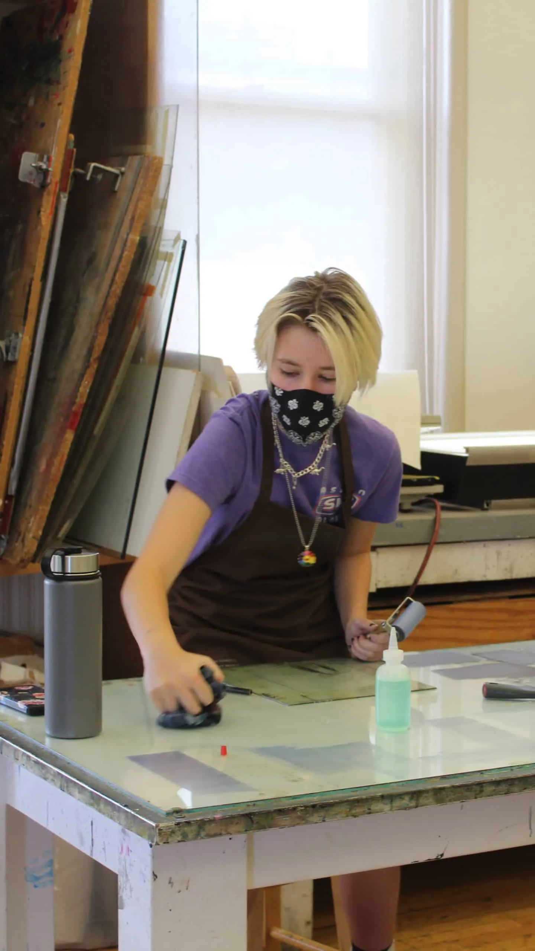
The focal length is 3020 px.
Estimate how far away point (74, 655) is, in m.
4.140
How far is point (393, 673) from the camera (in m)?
4.174
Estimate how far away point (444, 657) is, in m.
4.678
